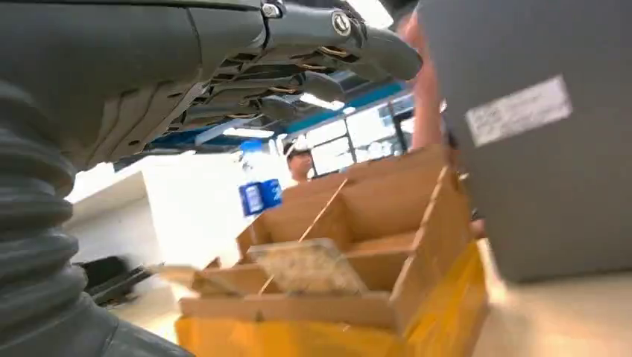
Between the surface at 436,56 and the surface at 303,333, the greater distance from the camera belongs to the surface at 436,56.
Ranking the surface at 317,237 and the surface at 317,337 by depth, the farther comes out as the surface at 317,237.
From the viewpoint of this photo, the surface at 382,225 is 30.0 centimetres away.
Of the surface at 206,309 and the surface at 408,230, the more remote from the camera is the surface at 408,230.
